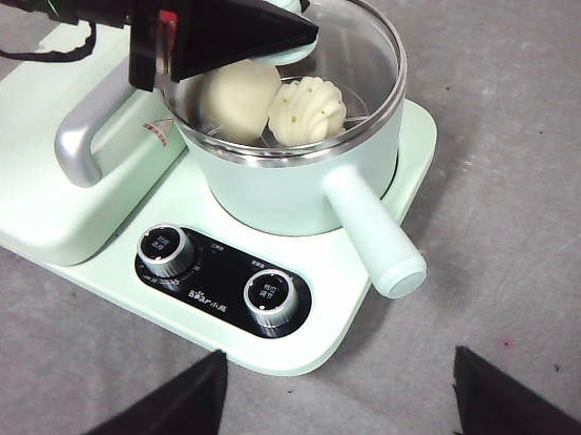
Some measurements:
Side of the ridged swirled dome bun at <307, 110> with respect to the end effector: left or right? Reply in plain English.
Left, I think.
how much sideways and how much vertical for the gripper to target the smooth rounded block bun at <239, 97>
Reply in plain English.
The offset is 2.7 inches left and 2.1 inches up.
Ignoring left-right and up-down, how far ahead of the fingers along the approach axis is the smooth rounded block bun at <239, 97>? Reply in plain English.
Still 9.4 inches.
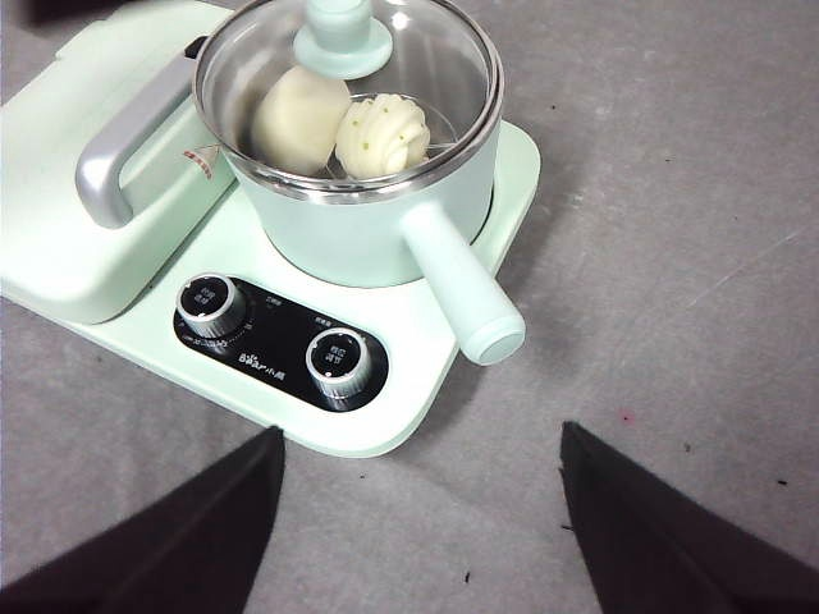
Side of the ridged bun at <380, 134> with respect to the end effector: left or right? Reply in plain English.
Left, I think.
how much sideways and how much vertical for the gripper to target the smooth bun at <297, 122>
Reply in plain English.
The offset is 2.7 inches left and 2.0 inches up.
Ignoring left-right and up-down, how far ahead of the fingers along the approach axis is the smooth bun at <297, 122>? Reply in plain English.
Still 9.3 inches.
